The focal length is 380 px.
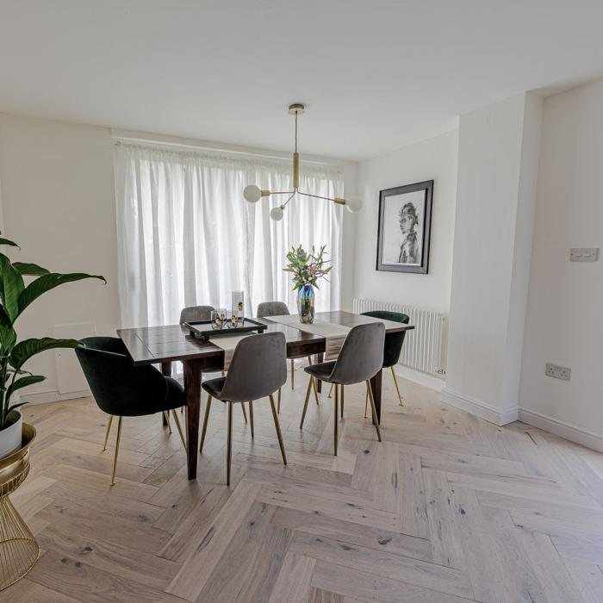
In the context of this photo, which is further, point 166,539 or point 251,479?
point 251,479

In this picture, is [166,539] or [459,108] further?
[459,108]

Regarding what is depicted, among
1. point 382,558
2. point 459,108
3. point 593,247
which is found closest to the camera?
point 382,558

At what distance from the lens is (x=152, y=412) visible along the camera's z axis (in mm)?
2271

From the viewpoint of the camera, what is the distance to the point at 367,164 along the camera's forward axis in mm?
4824

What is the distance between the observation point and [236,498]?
218cm

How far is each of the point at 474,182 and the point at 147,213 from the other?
3058 millimetres

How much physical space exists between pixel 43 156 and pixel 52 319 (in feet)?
4.74

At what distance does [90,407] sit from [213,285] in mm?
1628

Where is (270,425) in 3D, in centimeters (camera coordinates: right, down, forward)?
(-25, 100, 310)

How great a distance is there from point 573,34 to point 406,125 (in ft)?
5.14

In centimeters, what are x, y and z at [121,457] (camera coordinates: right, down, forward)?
(-121, 105, 258)

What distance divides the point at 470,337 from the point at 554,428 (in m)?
0.89

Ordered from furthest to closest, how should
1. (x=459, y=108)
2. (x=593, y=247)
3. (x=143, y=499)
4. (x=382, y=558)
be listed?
(x=459, y=108) > (x=593, y=247) > (x=143, y=499) > (x=382, y=558)

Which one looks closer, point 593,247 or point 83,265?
point 593,247

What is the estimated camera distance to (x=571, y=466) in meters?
2.50

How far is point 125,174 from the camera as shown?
3725 mm

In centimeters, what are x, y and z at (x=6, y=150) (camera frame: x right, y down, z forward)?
(-249, -128, 325)

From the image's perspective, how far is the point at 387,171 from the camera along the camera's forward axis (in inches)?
178

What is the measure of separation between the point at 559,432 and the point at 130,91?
4.06 meters

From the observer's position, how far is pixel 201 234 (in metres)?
4.12

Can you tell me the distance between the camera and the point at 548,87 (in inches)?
106

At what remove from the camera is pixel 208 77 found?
2.57 metres
